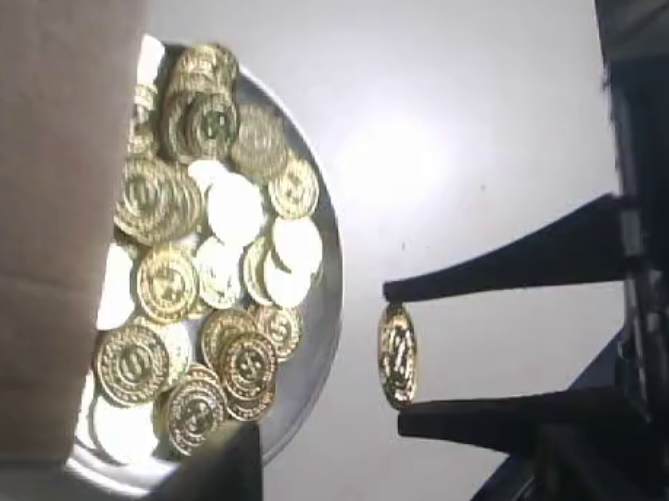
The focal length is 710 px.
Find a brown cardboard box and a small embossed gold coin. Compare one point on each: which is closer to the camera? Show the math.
Brown cardboard box: pixel (38, 42), depth ≈ 16.3 cm
Small embossed gold coin: pixel (397, 351), depth ≈ 23.8 cm
Depths: 16.3 < 23.8
Closer: brown cardboard box
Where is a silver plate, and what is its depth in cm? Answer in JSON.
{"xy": [300, 380], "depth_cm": 37.4}
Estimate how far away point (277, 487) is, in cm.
36.9
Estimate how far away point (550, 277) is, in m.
0.221
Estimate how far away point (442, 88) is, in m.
0.544
